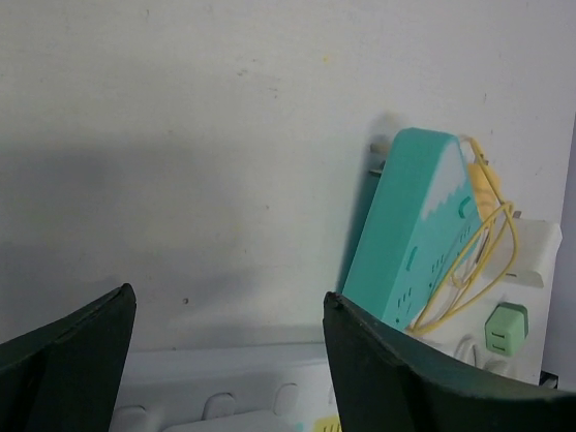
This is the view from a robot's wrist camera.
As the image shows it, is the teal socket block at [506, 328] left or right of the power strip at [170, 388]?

right

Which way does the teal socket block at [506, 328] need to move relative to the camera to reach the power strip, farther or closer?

closer

